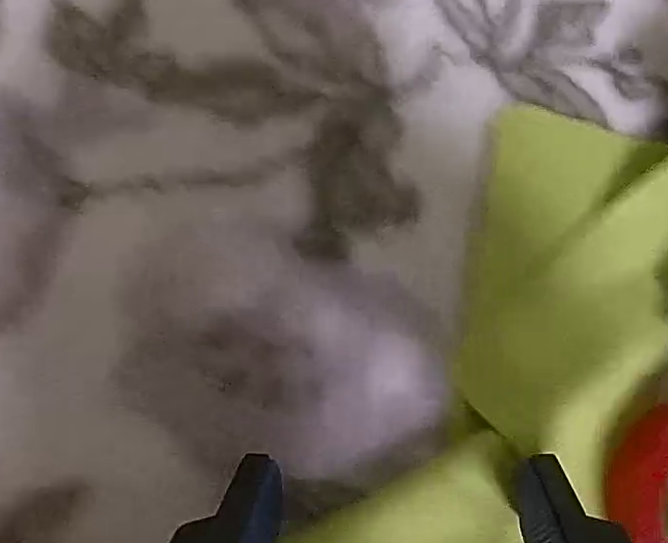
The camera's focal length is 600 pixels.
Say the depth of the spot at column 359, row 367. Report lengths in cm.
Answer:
approx. 13.1 cm
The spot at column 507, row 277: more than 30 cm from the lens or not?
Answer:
no
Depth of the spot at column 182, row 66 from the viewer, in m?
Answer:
approx. 0.143 m
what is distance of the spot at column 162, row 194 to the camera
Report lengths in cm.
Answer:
approx. 13.5 cm
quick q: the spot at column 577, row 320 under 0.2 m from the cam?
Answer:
yes
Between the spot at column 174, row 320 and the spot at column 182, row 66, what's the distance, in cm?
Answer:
approx. 6.4 cm
